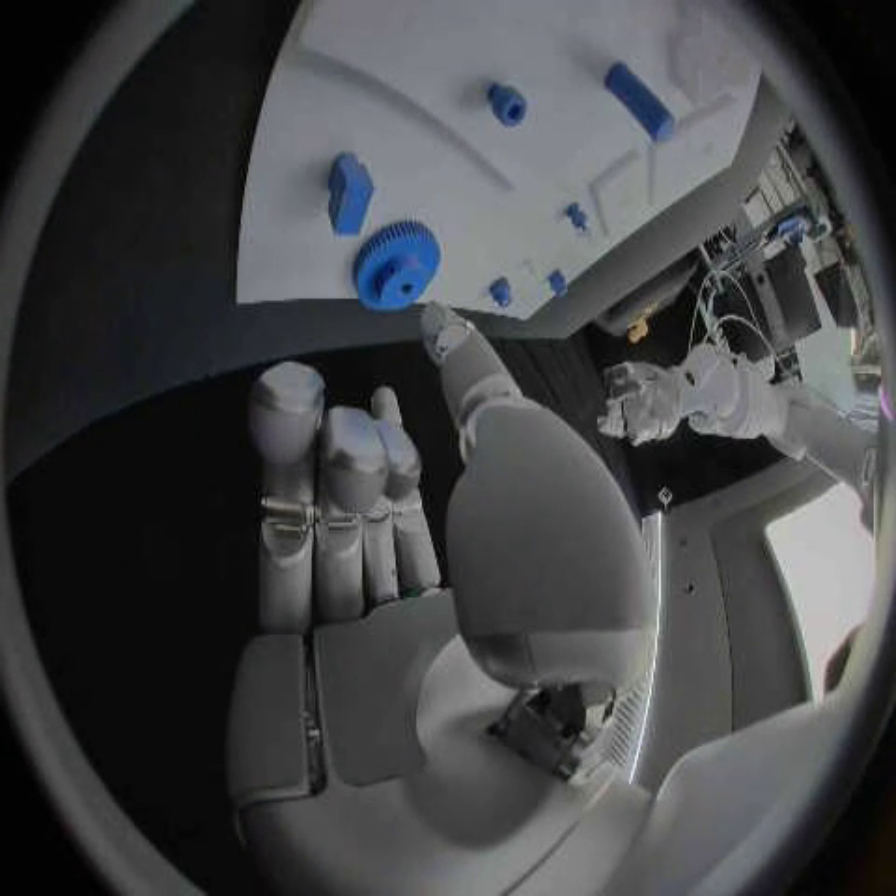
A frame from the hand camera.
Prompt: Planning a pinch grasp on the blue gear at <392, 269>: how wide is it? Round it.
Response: 0.06 m.

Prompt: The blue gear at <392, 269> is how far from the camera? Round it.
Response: 0.14 m.

